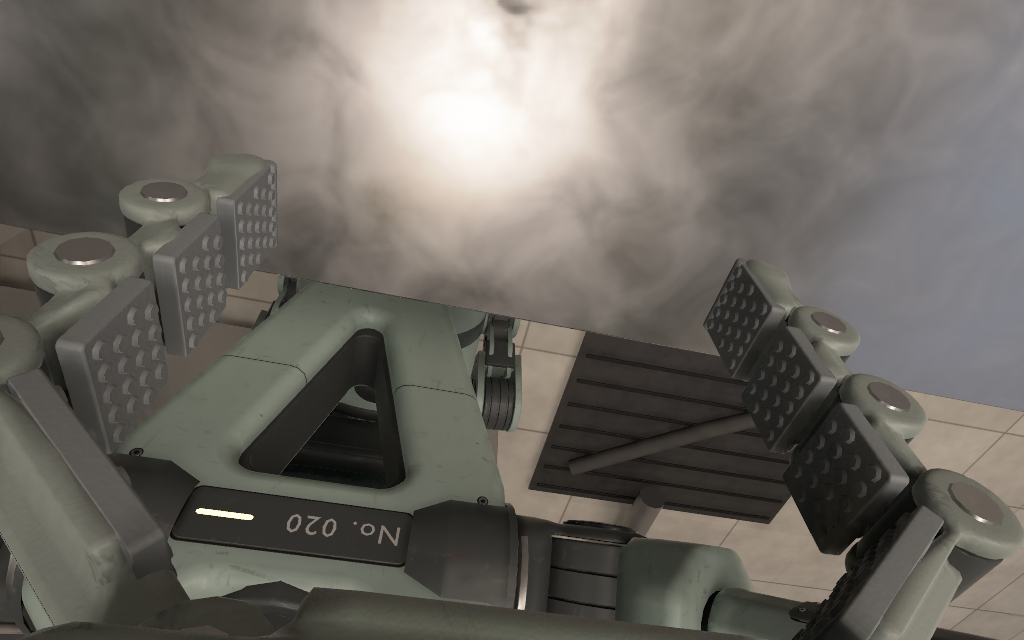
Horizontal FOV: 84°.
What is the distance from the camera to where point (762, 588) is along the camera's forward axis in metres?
2.221

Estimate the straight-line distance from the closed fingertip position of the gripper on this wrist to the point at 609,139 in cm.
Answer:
19.6

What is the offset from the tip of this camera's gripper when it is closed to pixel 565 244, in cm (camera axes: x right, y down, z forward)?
(3.4, -2.9, 20.7)

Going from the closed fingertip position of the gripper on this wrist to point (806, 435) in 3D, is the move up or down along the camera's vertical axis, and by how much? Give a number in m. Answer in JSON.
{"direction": "down", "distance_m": 0.043}

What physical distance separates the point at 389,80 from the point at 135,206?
0.222 m

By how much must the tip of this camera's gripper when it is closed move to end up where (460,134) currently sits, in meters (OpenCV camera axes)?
(-0.028, -0.084, 0.168)

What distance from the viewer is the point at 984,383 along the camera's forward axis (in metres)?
0.422

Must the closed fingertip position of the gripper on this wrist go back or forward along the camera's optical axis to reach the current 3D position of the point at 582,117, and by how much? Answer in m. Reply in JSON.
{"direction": "forward", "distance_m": 0.163}

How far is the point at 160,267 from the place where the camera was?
0.096 metres

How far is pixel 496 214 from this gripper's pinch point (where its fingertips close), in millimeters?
200

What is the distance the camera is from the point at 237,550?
351 mm

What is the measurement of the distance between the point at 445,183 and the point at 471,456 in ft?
0.729

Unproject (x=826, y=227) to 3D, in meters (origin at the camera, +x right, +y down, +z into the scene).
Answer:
(0.192, -0.056, 0.349)

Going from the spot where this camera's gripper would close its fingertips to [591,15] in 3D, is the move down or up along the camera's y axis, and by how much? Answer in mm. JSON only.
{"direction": "up", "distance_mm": 132}

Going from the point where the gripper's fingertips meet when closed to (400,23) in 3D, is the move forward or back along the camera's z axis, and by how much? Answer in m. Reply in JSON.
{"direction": "forward", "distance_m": 0.136}

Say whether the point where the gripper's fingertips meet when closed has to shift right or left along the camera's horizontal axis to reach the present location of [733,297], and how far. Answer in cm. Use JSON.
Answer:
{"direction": "right", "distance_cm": 5.8}

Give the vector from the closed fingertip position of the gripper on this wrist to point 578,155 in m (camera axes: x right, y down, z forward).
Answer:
(0.038, -0.074, 0.175)

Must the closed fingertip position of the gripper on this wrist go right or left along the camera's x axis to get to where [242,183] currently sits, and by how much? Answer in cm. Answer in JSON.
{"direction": "left", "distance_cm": 5.7}

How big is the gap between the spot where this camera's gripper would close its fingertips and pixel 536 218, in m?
0.202

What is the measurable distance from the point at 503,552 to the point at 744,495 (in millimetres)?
1724
